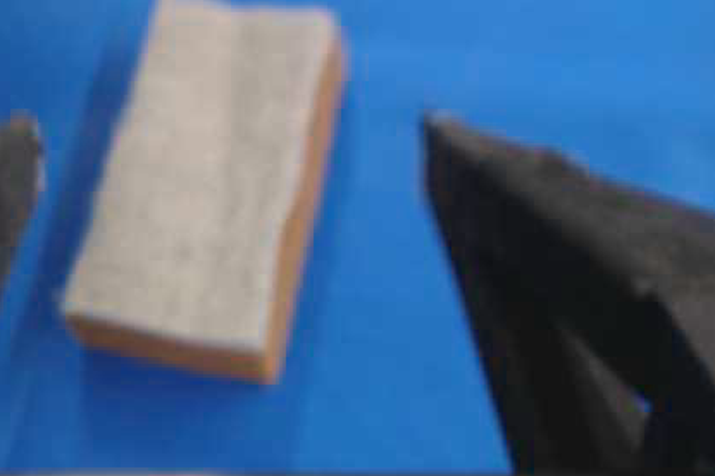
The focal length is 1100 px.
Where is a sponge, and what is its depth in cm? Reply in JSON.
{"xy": [205, 183], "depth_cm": 27.9}
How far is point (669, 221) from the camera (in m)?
0.110
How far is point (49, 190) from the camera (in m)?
0.328
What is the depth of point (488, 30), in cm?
33.7
